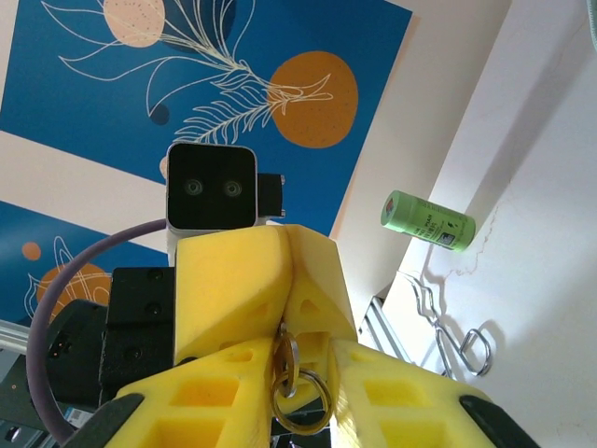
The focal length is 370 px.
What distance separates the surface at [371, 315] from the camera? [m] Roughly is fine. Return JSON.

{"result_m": 0.69}

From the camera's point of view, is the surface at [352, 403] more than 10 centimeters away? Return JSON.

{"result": false}

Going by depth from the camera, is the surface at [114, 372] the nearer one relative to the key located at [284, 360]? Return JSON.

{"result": false}

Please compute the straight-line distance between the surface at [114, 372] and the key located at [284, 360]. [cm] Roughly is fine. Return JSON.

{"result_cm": 8}

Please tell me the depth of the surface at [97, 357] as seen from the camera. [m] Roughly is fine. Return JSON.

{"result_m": 0.19}

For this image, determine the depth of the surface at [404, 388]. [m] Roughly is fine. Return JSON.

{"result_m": 0.07}

